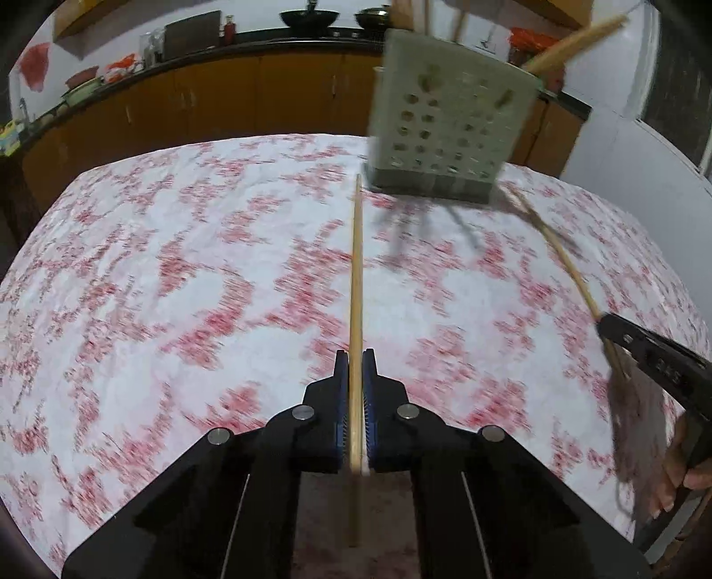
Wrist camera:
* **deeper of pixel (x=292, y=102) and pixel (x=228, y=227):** pixel (x=292, y=102)
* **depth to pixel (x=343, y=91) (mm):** 1053
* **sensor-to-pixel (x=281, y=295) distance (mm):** 154
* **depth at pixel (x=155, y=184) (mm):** 221
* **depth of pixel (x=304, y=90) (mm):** 1026
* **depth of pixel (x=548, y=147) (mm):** 1253
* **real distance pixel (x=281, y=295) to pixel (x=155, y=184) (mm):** 218
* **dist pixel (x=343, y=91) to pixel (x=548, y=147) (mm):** 1301
